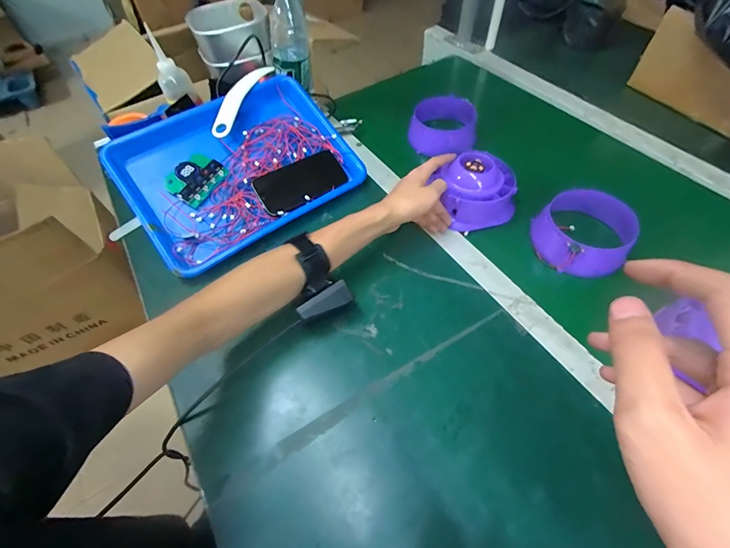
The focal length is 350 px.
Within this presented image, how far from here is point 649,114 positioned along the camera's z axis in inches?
27.11

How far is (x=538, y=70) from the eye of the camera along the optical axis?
805 millimetres

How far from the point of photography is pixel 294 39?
0.596 meters

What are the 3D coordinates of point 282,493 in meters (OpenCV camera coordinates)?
(-0.082, 0.218, 0.346)

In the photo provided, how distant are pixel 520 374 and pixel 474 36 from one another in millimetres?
820

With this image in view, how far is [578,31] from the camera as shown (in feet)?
2.588

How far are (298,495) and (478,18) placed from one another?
39.00 inches

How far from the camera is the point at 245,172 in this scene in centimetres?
55.8

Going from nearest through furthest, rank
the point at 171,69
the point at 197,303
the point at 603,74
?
the point at 197,303 < the point at 171,69 < the point at 603,74

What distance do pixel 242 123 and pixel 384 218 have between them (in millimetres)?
318

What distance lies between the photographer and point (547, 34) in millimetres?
809

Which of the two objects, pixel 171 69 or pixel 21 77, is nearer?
pixel 171 69

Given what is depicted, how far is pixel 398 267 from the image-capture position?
49.6 cm

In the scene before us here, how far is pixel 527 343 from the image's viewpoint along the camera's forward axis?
41.9cm

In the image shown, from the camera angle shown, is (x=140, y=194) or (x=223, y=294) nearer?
(x=223, y=294)

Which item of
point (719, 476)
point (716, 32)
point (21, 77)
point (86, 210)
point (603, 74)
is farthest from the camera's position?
point (21, 77)

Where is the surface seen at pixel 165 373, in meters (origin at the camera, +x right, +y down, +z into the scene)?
(-0.173, 0.086, 0.304)

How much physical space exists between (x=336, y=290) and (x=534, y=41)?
2.654 feet

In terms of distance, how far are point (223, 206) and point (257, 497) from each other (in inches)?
15.49

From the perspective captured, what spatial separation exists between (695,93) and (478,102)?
0.435 metres

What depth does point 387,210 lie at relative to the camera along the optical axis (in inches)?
17.48

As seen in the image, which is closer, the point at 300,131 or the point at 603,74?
the point at 300,131

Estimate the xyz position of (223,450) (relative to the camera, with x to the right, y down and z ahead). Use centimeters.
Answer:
(-14.9, 18.7, 36.9)
